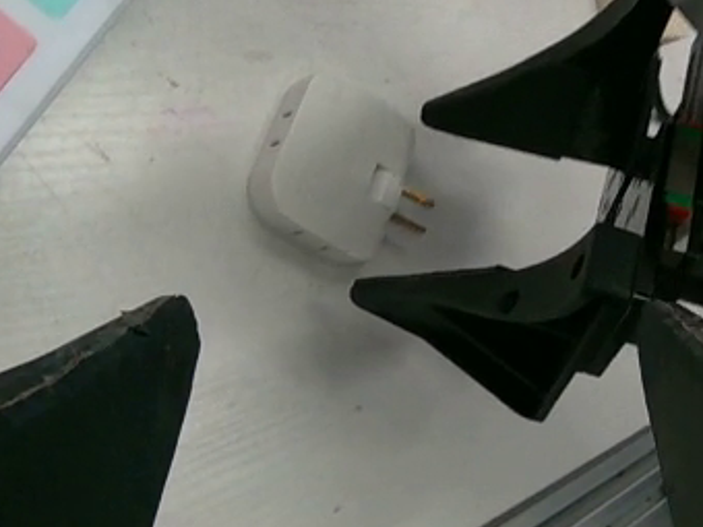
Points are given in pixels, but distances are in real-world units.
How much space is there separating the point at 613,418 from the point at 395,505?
14.8cm

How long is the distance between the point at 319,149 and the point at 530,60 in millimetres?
84

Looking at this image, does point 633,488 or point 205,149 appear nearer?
point 205,149

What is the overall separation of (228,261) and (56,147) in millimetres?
68

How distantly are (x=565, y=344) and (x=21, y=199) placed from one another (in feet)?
0.555

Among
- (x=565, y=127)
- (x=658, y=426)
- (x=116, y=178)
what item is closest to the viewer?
(x=658, y=426)

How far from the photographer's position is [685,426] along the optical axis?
0.117 metres

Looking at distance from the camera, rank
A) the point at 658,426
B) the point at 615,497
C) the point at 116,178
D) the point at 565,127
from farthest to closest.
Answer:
the point at 615,497
the point at 565,127
the point at 116,178
the point at 658,426

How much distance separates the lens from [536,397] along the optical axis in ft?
0.889

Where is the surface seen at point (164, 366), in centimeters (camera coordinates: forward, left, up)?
(14.2, 3.1, -1.7)

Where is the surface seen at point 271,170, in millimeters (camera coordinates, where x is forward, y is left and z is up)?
(293, 28, 33)

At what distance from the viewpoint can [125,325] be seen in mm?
131

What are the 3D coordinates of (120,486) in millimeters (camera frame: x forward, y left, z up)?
(125, 33, -33)

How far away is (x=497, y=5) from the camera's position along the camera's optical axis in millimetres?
388

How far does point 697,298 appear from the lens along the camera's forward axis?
24.2 cm

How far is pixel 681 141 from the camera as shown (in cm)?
21.2

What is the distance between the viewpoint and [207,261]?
0.290 metres

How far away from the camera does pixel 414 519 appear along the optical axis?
0.335 meters

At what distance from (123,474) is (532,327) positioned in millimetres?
148

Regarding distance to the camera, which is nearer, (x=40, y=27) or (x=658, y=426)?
(x=658, y=426)

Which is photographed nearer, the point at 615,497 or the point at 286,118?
the point at 286,118

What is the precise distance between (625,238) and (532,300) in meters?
0.035

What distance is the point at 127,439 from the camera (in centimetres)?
12.6
